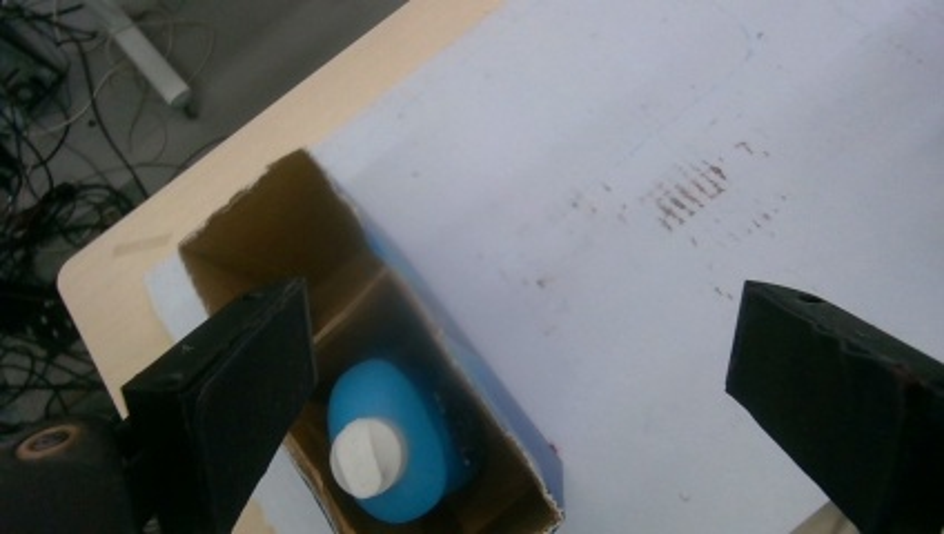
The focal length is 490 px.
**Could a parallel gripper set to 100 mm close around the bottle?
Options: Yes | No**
Yes

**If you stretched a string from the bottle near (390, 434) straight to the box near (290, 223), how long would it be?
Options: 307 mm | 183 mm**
183 mm

